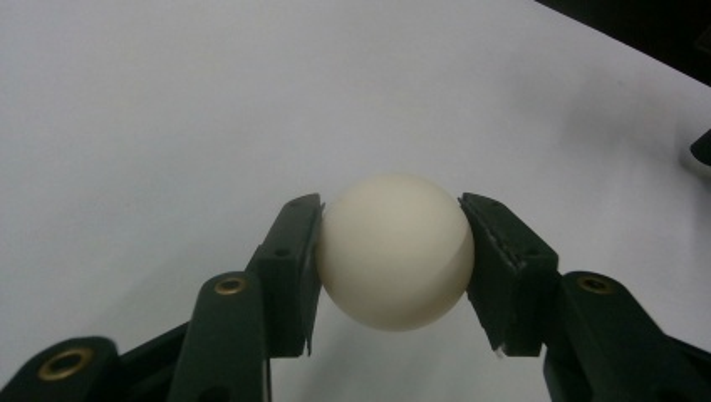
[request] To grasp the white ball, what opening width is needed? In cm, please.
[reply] 3.3 cm
